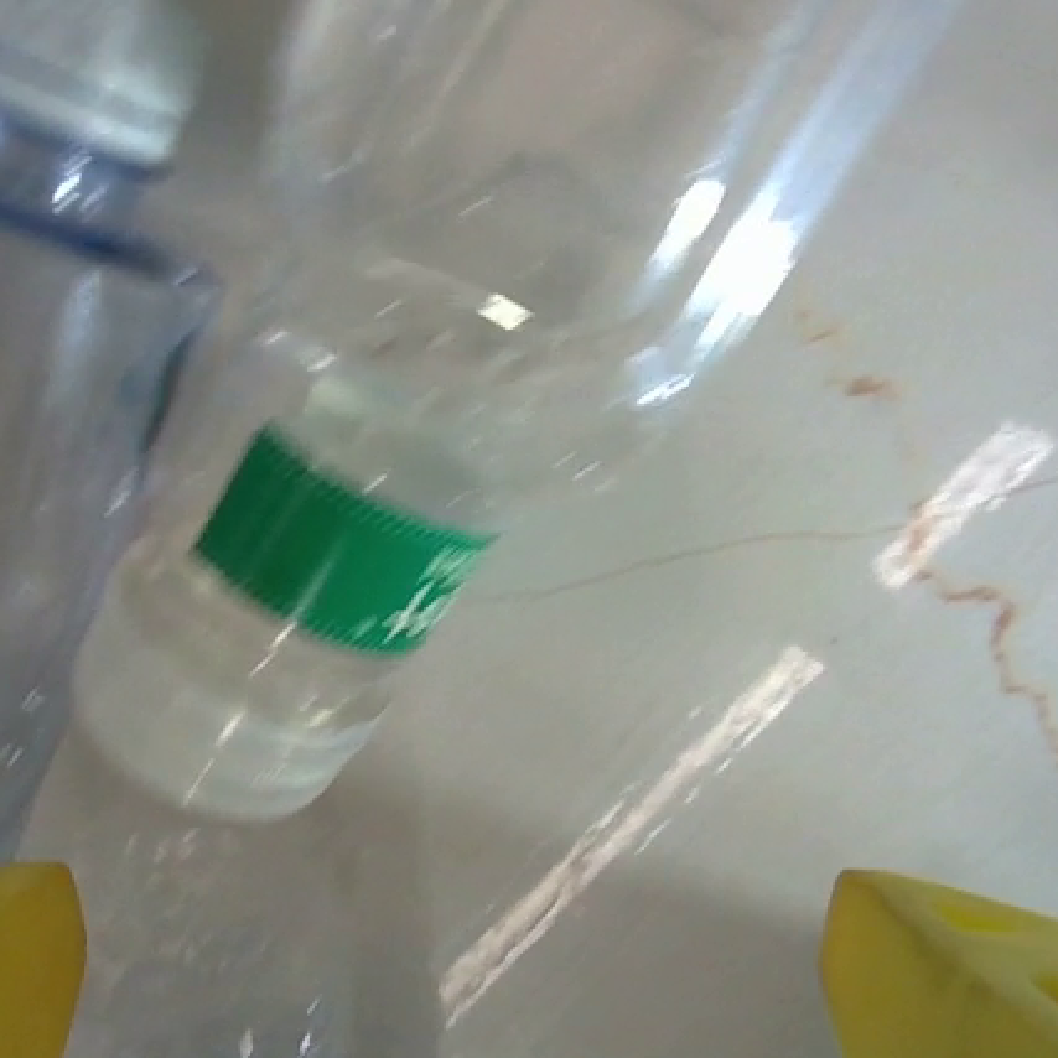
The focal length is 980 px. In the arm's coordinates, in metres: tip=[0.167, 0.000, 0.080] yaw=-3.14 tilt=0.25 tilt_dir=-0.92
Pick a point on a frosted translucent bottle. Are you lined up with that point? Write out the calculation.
Frosted translucent bottle: pixel (553, 187)
Going straight down, the gripper lands at: (517, 665)
Gap right in the picture ≈ 0.003 m
Gap up in the picture ≈ 0.073 m
Picture right, in the arm's axes = (cos(yaw), sin(yaw)) = (cos(-3.14), sin(-3.14)) = (-1.000, -0.002)
Picture up, in the arm's axes = (-sin(yaw), cos(yaw)) = (0.002, -1.000)
Move = gap right × picture right + gap up × picture up = 0.003 × (-1.000, -0.002) + 0.073 × (0.002, -1.000) = (-0.003, -0.073) m
Goal = tip + move = (0.167, 0.000) + (-0.003, -0.073) = (0.164, -0.073) m
Distance to move = √((-0.003)² + (-0.073)²) = 0.073 m
Lined up (within 0.02 m)? 0.073 ≥ 0.02, so no
